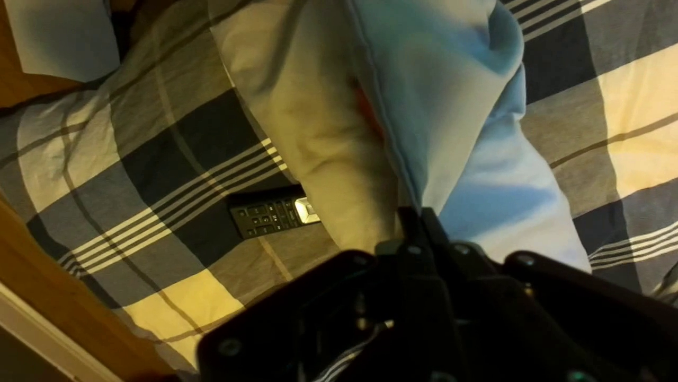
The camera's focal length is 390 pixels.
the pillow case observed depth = 178 millimetres
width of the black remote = 49 millimetres
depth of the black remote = 423 millimetres
